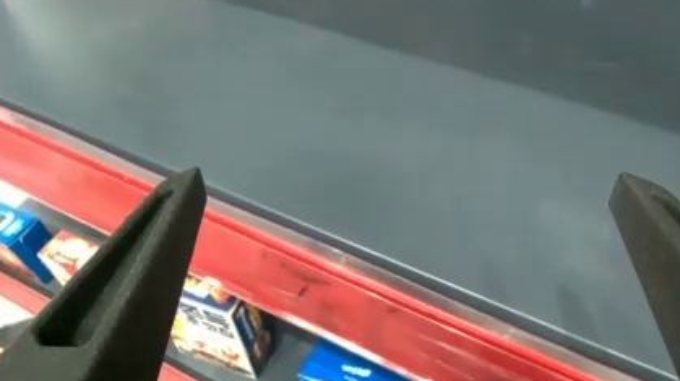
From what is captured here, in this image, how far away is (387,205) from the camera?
0.860ft

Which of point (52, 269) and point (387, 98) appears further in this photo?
point (52, 269)

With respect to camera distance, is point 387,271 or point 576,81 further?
point 576,81

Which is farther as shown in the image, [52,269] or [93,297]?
[52,269]

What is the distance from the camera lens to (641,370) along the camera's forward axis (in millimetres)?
207

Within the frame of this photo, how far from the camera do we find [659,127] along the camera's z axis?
0.29 m

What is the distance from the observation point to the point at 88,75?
326 millimetres

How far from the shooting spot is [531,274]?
0.23 m

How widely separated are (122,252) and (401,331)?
0.17 m

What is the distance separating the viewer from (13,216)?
662mm

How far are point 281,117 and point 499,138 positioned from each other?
12.0cm

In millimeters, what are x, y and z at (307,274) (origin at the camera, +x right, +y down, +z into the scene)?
(-15, 40, 253)

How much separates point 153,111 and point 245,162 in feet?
0.22

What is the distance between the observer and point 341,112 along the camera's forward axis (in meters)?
0.30

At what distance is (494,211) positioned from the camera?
25.8 cm

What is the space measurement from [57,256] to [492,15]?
540 mm

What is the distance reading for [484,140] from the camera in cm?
28.8

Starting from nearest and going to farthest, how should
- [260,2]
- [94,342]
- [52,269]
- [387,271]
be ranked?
[94,342] < [387,271] < [260,2] < [52,269]

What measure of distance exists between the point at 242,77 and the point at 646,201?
0.842ft

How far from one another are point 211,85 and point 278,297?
5.20 inches

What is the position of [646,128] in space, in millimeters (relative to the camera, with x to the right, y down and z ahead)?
(172, -35, 290)

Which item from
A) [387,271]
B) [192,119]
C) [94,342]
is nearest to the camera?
[94,342]

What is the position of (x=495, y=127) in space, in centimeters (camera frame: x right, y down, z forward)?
(8.7, -3.5, 29.4)
